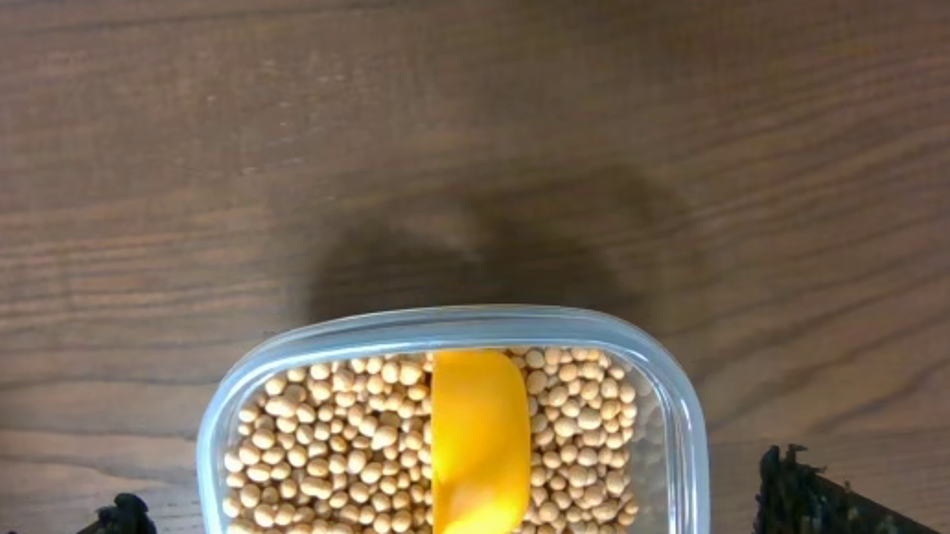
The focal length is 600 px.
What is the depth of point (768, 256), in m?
0.245
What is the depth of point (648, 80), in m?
0.237
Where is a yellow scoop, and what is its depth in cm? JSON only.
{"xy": [481, 396], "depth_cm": 19.5}
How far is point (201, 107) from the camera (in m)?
0.245
